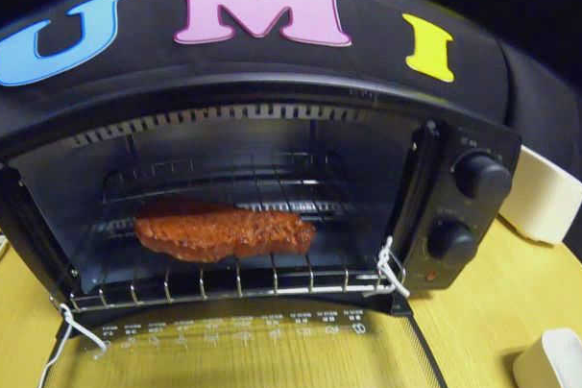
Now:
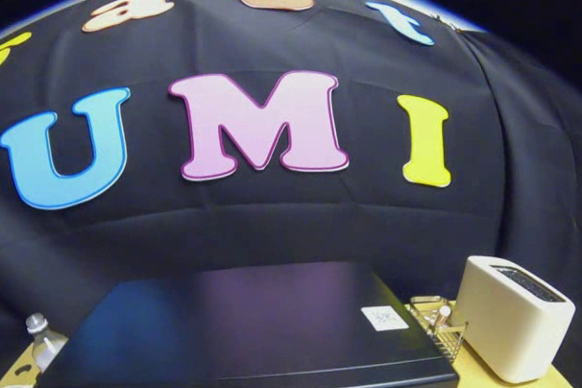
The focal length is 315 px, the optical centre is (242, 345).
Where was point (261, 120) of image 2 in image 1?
[263, 4]
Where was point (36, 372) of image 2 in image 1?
out of view
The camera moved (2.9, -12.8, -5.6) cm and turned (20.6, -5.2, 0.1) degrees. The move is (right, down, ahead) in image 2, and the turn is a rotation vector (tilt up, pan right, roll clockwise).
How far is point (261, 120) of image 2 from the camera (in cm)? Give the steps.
Match in image 1: (263, 4)
Lens distortion: too large to triangulate
Estimated depth ≈ 48.4 cm
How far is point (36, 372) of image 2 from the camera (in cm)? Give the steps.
Match in image 1: out of view, so can't triangulate
Estimated depth ≈ 55.7 cm
